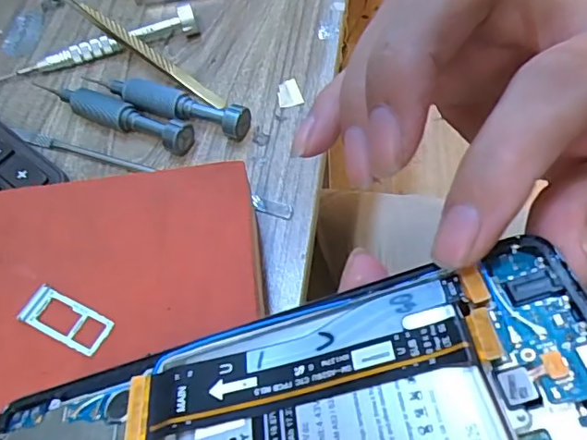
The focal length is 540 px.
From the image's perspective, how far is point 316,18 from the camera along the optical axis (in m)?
0.344

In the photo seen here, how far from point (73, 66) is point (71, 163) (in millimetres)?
78

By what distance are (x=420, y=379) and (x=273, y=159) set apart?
18.8 cm

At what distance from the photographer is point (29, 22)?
0.365 m

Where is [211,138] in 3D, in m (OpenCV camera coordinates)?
(-0.045, -0.045, 0.299)

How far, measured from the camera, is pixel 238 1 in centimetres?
36.3

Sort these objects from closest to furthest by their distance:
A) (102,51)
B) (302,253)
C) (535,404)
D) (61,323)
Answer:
(535,404) < (61,323) < (302,253) < (102,51)

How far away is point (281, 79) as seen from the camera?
0.319 metres

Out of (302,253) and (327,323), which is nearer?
(327,323)

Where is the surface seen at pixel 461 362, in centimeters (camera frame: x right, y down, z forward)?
(3.6, 3.0, 11.6)

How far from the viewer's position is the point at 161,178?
23.3cm

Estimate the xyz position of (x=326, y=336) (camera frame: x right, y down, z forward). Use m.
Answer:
(0.008, 0.029, 0.134)

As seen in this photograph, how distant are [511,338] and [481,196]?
3.3cm

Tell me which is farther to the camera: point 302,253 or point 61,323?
point 302,253

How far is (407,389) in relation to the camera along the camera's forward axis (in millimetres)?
117

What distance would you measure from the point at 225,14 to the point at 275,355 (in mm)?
282

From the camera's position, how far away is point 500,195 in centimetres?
12.7

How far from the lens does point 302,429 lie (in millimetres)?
119

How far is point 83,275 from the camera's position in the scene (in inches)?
8.33

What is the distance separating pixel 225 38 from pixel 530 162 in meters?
0.257

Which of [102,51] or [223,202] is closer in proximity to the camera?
[223,202]

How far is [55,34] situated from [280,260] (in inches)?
9.06

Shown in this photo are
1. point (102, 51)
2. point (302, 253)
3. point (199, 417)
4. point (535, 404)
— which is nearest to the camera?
point (535, 404)
